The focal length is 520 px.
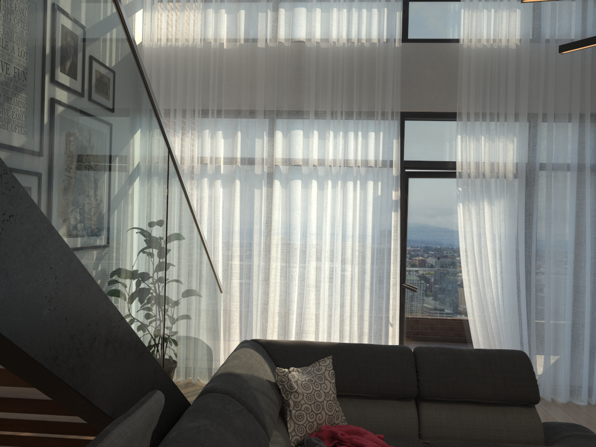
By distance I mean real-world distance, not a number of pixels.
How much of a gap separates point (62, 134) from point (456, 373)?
2.38 m

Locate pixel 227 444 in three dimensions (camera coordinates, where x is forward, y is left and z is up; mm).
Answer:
(1763, 240, -756)

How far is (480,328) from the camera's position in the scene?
420cm

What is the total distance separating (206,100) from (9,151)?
3773 millimetres

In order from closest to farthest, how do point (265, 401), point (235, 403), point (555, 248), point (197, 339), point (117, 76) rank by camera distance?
point (117, 76) < point (235, 403) < point (265, 401) < point (197, 339) < point (555, 248)

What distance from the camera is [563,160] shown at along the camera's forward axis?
4.33m

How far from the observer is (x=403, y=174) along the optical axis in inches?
184

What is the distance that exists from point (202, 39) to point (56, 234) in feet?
12.4

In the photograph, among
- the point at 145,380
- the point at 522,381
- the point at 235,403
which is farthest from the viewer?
the point at 522,381

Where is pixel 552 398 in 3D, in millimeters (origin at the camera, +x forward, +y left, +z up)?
(4429, -2180, -1501)

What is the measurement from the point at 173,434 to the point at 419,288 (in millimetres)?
3548

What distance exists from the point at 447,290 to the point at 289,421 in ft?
8.97

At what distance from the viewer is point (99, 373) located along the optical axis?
1.40 m

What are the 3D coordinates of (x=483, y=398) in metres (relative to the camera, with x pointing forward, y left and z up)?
(2.77, -1.00, -0.94)

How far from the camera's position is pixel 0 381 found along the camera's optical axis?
4.72 ft

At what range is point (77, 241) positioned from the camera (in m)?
1.35

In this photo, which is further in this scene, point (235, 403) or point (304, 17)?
point (304, 17)

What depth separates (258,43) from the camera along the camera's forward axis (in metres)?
4.53

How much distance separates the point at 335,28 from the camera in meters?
4.62

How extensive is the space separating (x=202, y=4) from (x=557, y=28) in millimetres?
3076

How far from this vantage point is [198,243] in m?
2.54

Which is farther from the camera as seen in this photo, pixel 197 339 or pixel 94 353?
pixel 197 339

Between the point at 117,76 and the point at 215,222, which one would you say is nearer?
the point at 117,76
